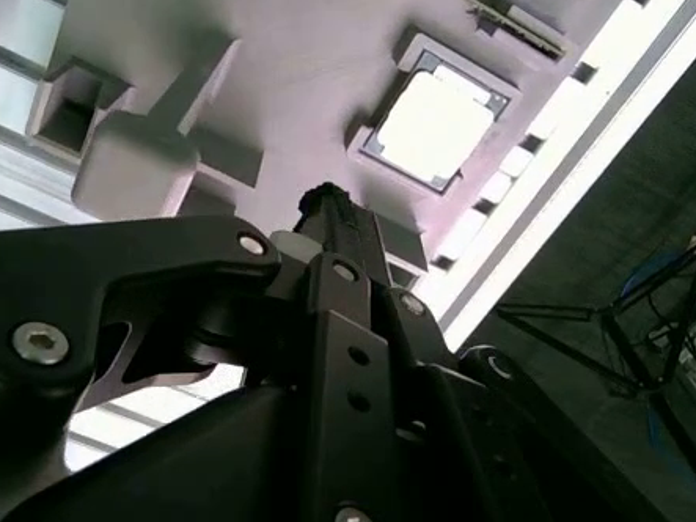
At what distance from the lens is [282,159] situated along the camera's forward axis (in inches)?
12.41

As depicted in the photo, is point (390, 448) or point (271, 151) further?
point (271, 151)

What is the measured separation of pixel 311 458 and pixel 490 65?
25.8cm

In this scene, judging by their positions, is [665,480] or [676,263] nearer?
[676,263]

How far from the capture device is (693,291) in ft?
3.708

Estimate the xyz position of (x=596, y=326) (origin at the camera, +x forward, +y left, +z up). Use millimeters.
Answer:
(1371, -527, -139)

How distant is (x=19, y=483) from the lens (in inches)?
2.66

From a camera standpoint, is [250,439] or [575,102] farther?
[575,102]

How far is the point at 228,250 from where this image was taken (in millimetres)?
110

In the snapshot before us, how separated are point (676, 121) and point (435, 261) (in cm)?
104.1

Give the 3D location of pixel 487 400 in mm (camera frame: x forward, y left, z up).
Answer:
(100, -22, -22)

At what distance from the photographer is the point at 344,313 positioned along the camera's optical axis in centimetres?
11.0

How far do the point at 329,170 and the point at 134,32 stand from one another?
114 mm

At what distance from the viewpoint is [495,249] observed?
35.6cm

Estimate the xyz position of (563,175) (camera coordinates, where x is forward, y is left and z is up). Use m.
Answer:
(0.333, -0.111, 0.044)

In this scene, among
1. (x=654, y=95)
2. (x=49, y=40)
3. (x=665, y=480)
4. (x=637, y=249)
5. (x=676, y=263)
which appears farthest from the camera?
(x=665, y=480)

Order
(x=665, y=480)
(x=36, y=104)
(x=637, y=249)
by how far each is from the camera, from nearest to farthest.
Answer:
(x=36, y=104) < (x=637, y=249) < (x=665, y=480)

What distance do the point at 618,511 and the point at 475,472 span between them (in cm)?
2.8

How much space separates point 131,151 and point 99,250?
7.9cm

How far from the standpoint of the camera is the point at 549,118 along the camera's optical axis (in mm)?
316

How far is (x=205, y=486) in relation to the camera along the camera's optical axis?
0.227 ft

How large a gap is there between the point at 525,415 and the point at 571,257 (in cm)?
131.3

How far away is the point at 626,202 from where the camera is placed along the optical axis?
4.226 ft
